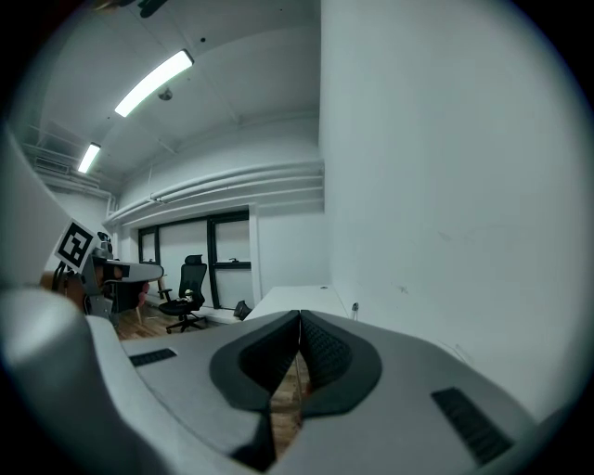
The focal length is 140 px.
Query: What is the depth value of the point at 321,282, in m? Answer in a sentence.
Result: The point at 321,282 is at a depth of 1.852 meters.
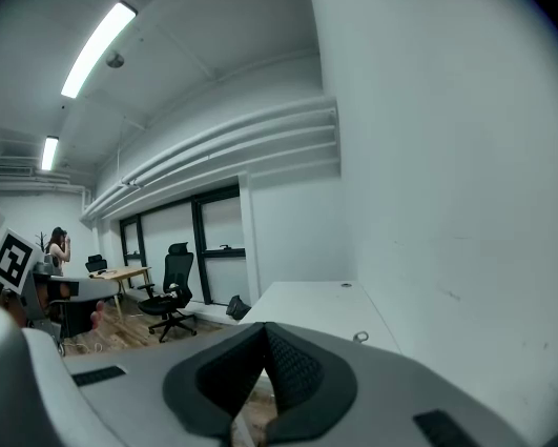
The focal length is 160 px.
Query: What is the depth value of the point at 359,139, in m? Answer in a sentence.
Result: The point at 359,139 is at a depth of 0.737 meters.
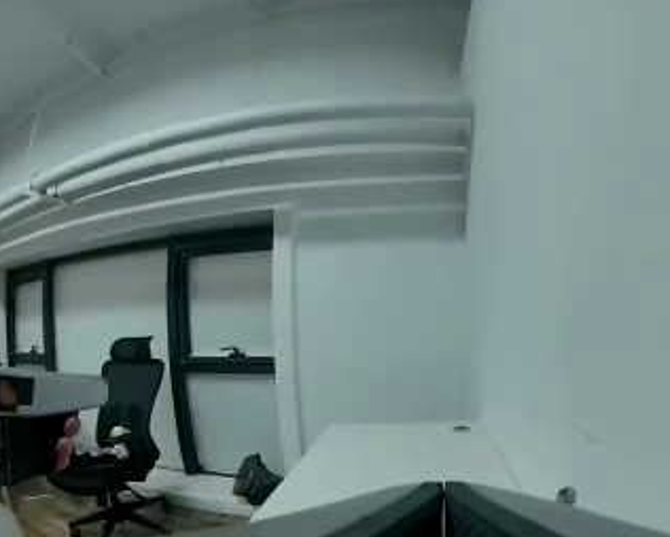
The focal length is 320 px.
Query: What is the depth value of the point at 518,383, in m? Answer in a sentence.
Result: The point at 518,383 is at a depth of 0.617 meters.
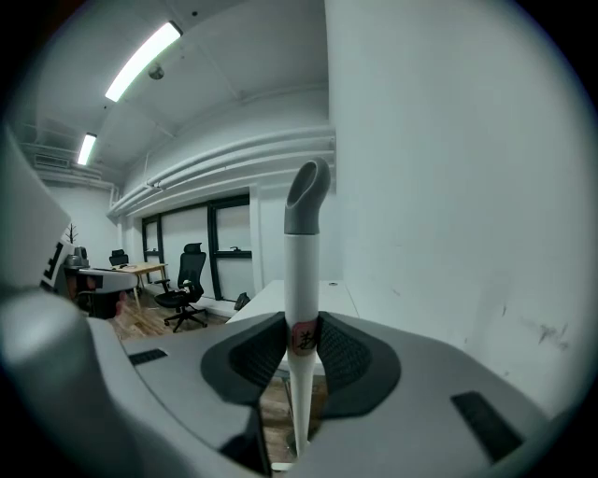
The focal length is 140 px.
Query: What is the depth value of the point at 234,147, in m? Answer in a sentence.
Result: The point at 234,147 is at a depth of 1.150 meters.
